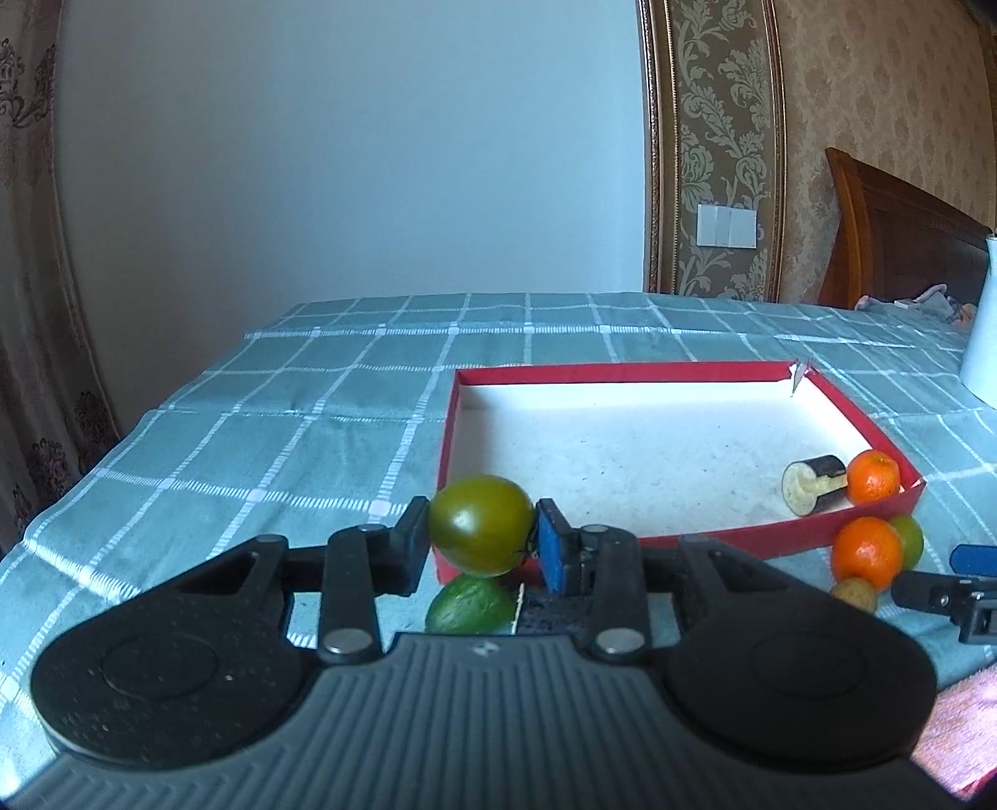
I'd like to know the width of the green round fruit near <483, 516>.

That'd be about 30 mm.

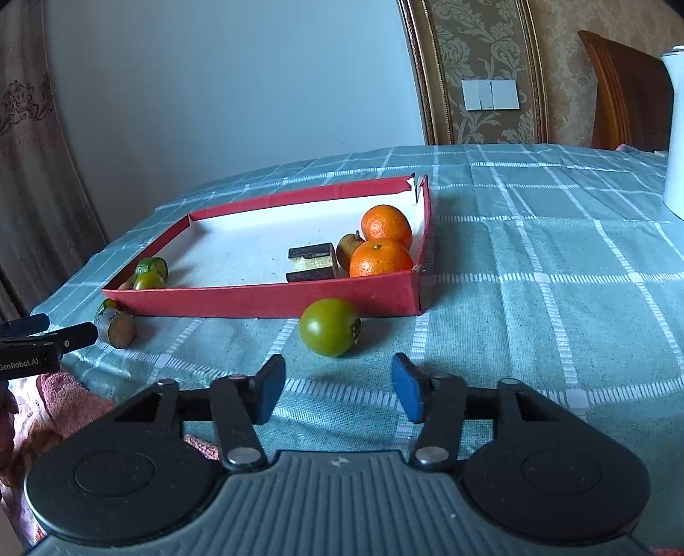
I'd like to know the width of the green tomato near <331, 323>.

That'd be about 34 mm.

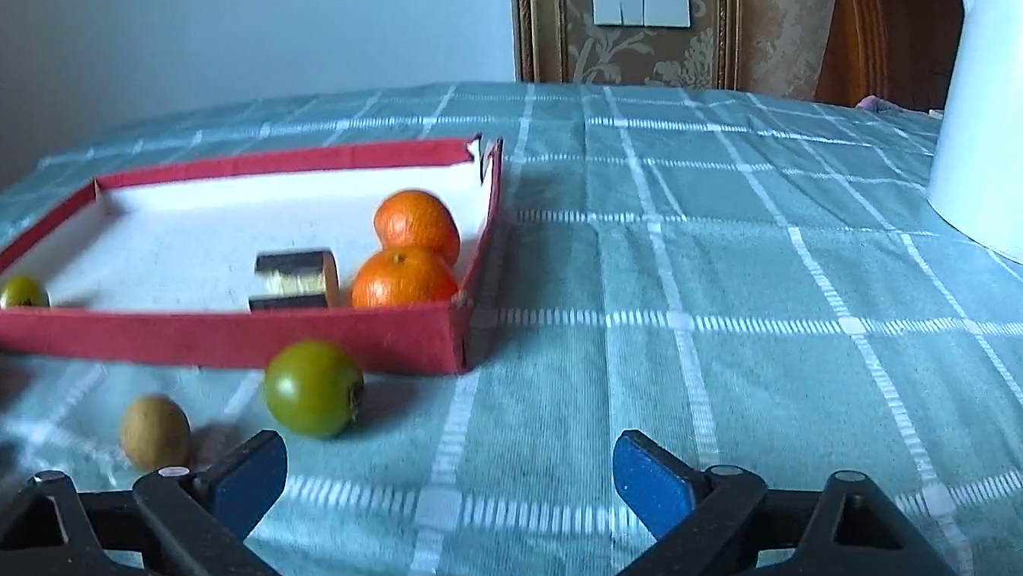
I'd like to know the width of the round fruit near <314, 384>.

That'd be about 35 mm.

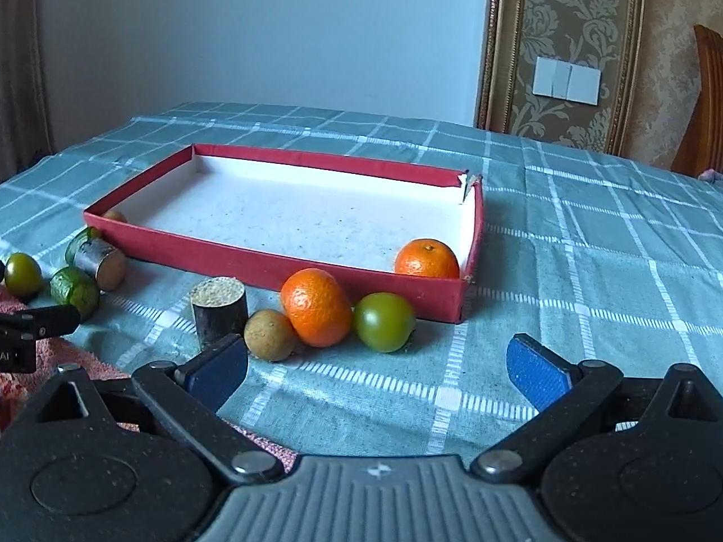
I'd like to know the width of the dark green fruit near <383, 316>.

That'd be about 34 mm.

